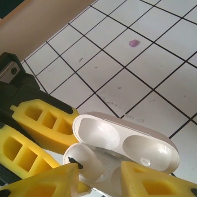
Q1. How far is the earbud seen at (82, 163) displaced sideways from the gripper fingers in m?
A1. left: 0.009

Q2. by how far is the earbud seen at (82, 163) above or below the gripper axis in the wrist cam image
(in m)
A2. up: 0.003

